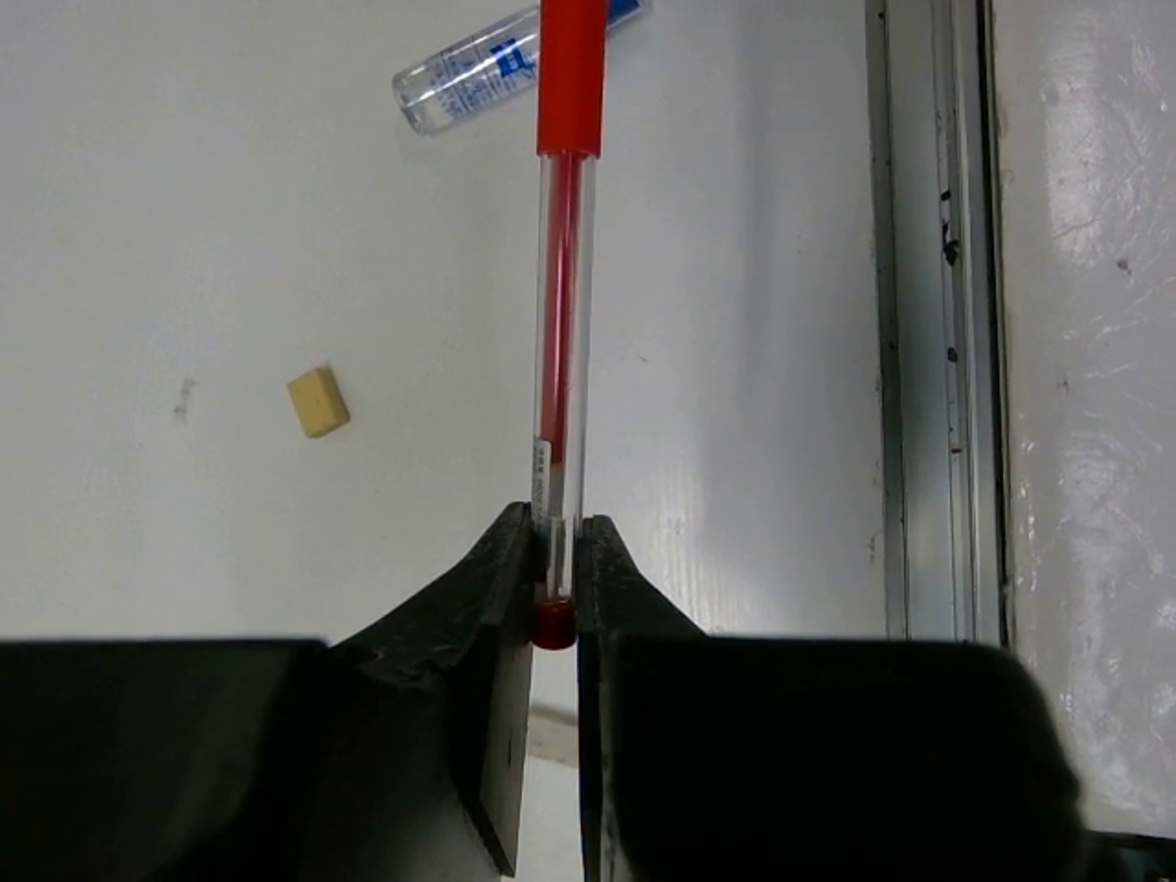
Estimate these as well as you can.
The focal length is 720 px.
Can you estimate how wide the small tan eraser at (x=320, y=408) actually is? 1.0in.
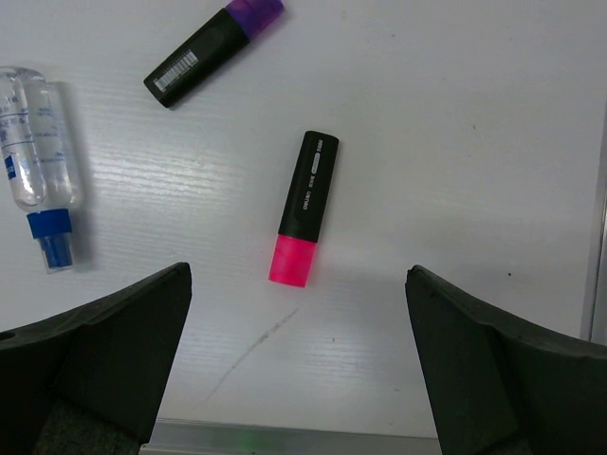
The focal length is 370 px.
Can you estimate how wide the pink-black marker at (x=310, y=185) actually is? 1.0in.
